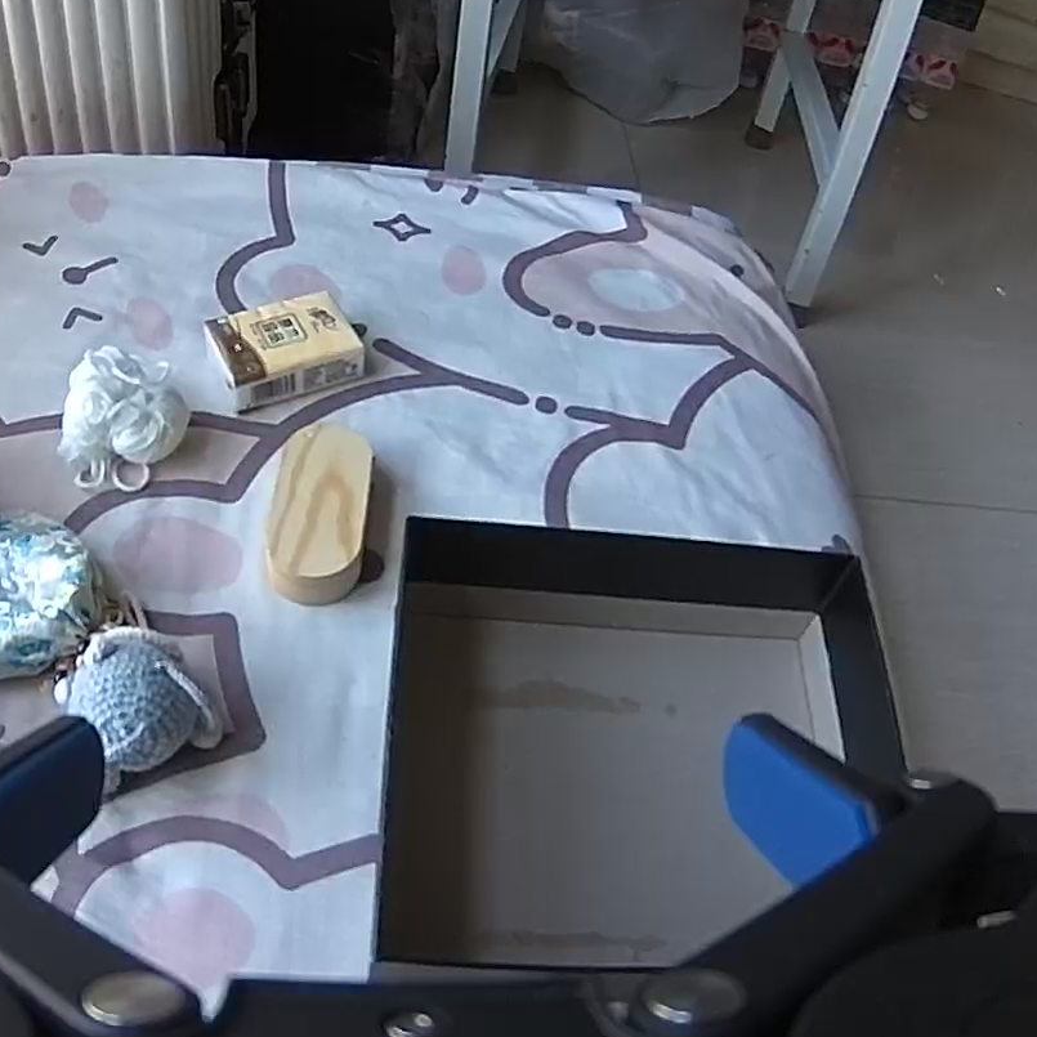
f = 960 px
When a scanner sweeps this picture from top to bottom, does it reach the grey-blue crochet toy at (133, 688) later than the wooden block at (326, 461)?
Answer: Yes
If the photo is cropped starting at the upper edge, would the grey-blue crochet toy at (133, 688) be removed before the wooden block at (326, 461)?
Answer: No
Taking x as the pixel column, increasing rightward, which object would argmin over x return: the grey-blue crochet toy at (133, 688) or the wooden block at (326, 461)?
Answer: The grey-blue crochet toy
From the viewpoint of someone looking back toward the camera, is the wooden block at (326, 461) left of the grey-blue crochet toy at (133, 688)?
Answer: Yes
